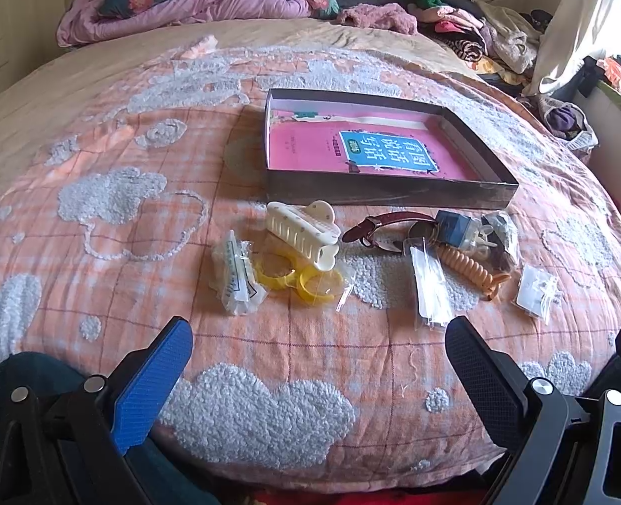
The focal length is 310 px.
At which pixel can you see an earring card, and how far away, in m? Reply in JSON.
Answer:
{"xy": [536, 291], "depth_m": 0.252}

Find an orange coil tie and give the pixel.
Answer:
[473,268]

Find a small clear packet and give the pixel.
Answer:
[235, 274]

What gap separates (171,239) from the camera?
0.259 metres

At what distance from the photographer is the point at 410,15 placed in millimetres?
1172

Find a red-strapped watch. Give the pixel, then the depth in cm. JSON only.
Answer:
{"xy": [380, 223], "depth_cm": 25.2}

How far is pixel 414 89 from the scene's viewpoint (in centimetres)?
60.1

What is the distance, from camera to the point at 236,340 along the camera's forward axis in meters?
0.214

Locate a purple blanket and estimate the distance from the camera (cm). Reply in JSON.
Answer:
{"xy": [198, 3], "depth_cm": 103.7}

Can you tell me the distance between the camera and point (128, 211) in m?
0.276

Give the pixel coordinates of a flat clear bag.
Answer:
(430, 284)

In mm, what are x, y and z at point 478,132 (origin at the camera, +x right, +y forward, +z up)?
(316, 486, 223)

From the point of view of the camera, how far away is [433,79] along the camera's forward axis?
68.9 centimetres

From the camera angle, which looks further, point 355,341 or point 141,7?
point 141,7

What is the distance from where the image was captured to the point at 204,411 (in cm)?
19.1

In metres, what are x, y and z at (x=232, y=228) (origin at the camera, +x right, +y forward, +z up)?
(-0.071, 0.274, 0.021)

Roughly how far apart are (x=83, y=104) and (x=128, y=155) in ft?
1.026

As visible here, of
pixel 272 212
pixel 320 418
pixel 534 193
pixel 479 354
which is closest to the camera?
pixel 479 354

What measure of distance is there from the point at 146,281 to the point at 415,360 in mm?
227

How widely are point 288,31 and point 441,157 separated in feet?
3.123

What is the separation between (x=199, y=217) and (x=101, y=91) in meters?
0.523

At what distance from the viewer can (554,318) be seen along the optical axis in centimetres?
24.1

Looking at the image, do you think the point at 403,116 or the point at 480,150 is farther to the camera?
the point at 403,116
